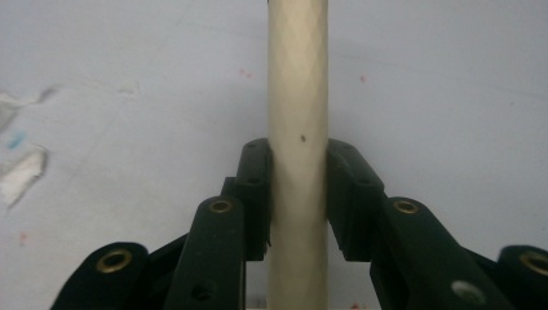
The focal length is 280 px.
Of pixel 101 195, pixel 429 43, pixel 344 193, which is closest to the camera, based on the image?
pixel 344 193

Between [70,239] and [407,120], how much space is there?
200mm

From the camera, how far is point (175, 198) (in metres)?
0.152

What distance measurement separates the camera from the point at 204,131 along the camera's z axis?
172 mm

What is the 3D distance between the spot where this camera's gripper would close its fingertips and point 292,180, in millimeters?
22

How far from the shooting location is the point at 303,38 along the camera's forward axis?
9.0 cm

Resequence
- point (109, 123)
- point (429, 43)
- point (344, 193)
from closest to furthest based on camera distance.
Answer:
point (344, 193) → point (109, 123) → point (429, 43)

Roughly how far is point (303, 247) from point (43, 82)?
0.216 m

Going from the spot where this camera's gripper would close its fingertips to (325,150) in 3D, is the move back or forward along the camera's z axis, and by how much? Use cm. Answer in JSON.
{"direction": "back", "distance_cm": 1.8}

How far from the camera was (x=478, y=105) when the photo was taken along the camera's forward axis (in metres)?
0.177

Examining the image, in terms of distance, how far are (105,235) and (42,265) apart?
31mm

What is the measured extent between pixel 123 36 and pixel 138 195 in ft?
0.447

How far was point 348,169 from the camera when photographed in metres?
0.081

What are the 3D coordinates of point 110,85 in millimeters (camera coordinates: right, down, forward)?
(-112, -47, 192)

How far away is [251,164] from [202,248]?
1.37 inches

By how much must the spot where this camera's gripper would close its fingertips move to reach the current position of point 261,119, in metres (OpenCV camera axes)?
(-0.016, -0.029, 0.063)

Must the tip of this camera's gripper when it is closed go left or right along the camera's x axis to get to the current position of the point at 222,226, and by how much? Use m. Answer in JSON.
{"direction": "left", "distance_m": 0.021}

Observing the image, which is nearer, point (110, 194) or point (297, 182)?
point (297, 182)

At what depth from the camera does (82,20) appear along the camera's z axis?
0.743 ft

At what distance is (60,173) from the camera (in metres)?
0.161

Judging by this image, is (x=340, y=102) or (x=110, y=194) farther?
(x=340, y=102)

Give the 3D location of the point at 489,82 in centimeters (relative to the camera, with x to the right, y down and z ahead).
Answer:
(14.4, -4.9, 18.6)

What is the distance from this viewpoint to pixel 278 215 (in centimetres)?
9.2

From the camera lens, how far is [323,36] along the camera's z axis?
0.093 m

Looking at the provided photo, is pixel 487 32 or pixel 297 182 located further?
pixel 487 32

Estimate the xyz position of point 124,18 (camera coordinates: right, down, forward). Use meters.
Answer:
(-0.120, -0.110, 0.226)

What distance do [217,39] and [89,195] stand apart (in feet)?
0.449
